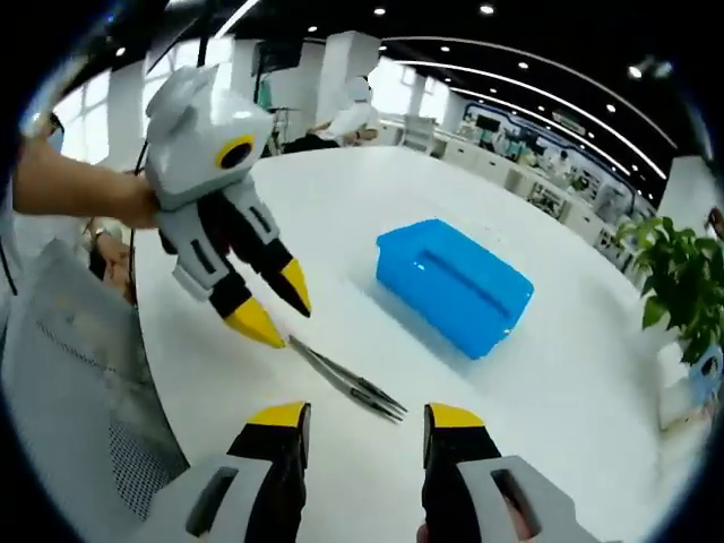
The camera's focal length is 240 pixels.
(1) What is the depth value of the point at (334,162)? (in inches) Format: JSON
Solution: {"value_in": 25.3}
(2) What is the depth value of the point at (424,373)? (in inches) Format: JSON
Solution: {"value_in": 7.8}
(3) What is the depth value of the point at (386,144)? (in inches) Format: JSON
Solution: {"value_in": 106.1}
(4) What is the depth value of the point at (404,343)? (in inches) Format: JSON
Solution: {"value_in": 8.7}
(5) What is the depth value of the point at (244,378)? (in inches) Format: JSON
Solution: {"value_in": 6.7}
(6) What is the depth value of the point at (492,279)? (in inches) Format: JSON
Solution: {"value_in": 10.8}
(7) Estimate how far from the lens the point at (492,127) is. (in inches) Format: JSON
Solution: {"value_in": 130.7}
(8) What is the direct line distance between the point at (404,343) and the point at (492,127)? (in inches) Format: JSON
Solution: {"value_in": 197.1}
